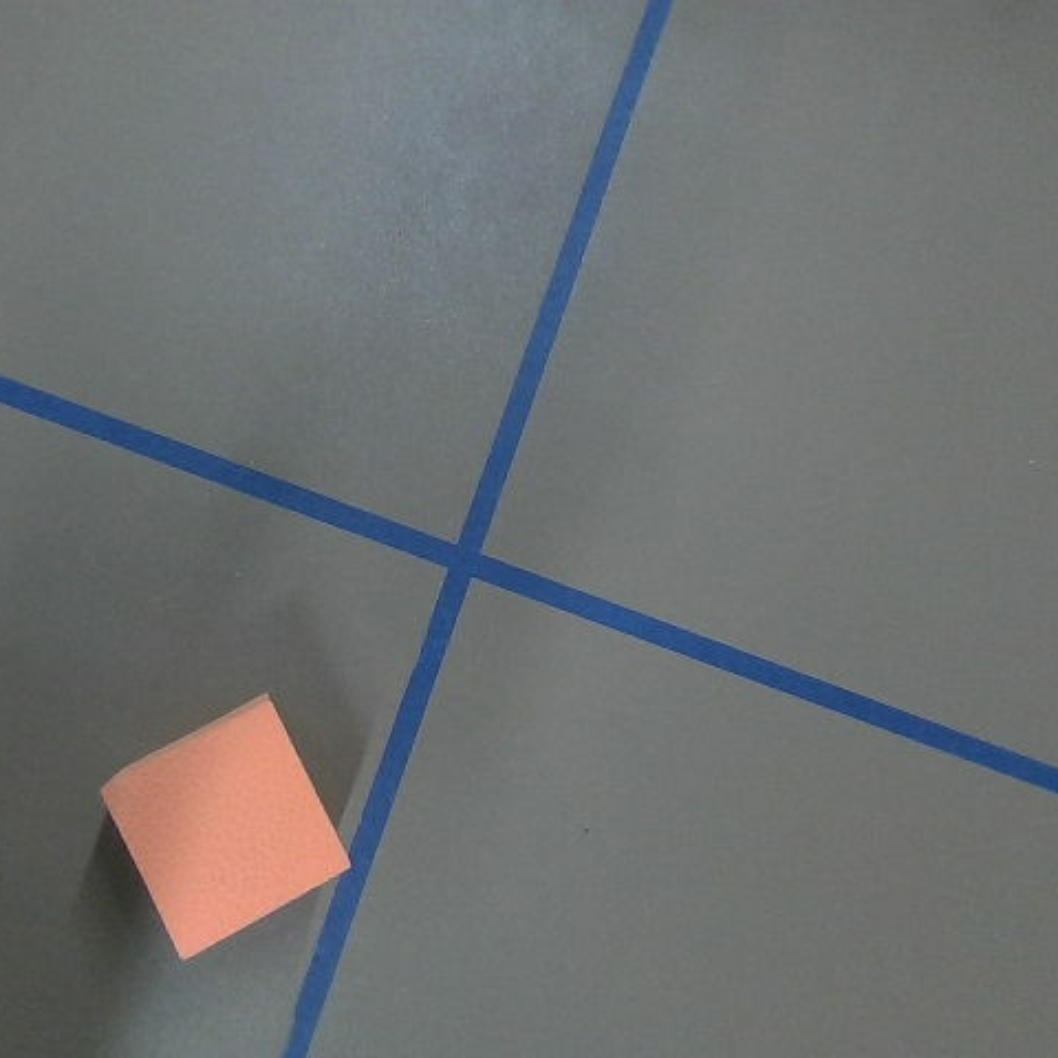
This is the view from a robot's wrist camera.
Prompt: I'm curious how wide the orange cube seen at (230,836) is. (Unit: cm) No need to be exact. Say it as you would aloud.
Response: six centimetres

